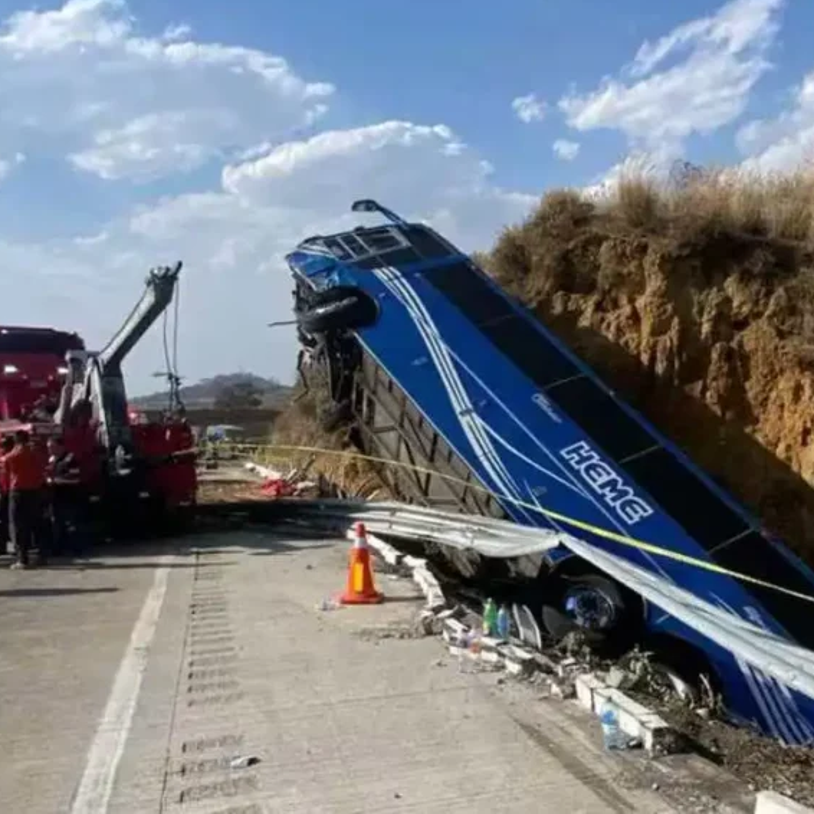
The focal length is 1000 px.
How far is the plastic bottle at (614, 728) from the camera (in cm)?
506.2
